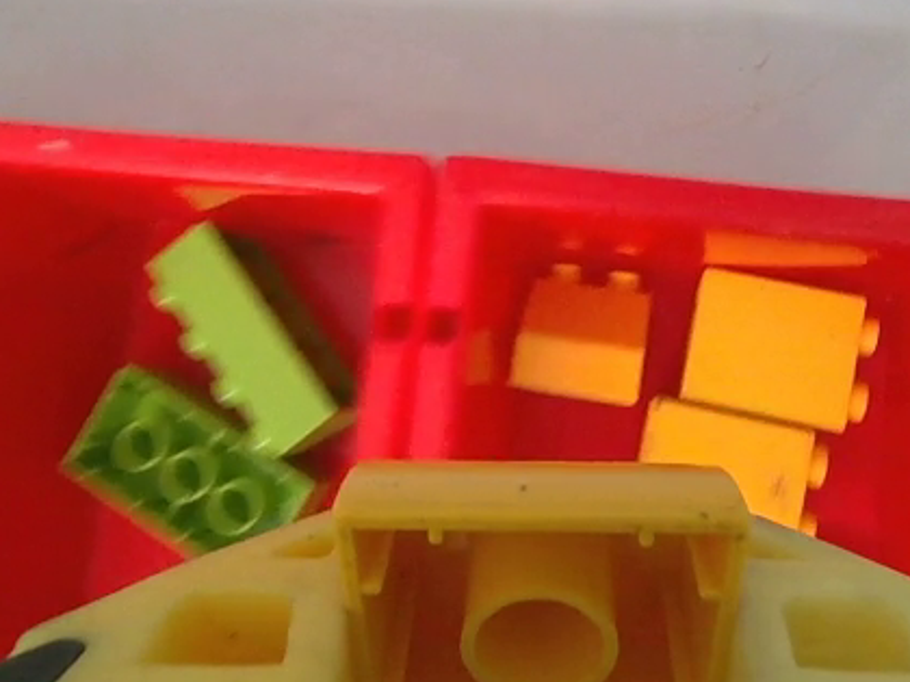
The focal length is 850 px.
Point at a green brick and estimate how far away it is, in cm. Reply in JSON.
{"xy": [157, 453], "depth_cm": 22.8}
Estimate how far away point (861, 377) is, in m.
0.225
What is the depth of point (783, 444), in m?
0.198
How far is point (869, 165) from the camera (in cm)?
24.1
